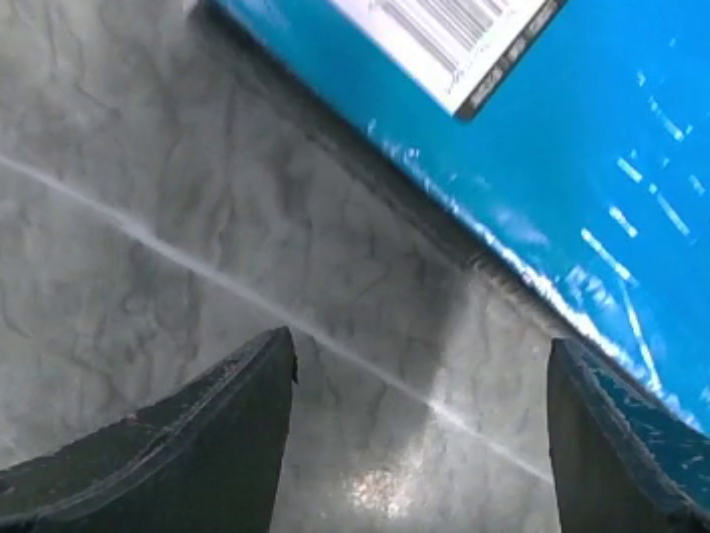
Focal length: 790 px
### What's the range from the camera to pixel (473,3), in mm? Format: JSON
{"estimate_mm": 143}

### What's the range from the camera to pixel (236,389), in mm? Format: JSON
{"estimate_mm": 115}

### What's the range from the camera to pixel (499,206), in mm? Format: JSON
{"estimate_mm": 147}

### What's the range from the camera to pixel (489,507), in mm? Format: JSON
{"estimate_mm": 181}

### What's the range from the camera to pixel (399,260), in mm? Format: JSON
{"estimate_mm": 171}

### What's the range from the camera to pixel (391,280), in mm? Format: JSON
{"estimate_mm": 171}

